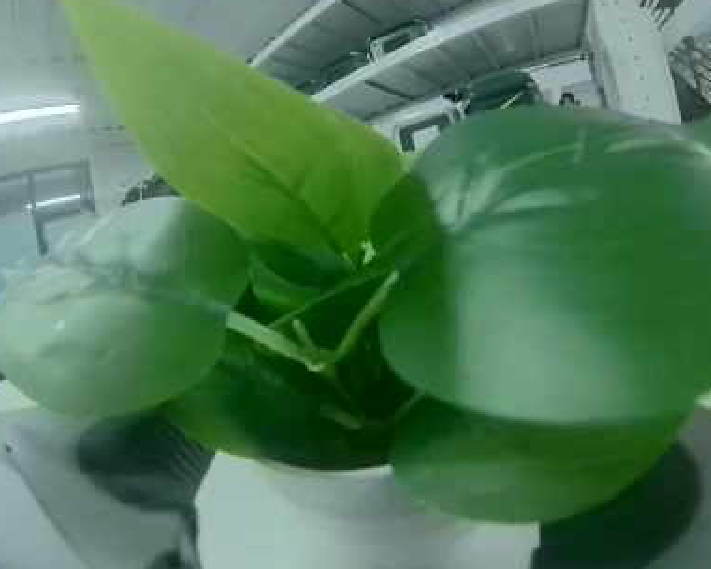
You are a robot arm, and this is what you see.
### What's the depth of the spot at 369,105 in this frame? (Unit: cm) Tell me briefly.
That's 134.1 cm.

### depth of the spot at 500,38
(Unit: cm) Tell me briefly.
72.9 cm.

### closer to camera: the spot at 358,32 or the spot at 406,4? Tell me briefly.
The closer one is the spot at 406,4.

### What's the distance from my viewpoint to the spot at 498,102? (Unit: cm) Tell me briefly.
Maybe 78.4 cm.

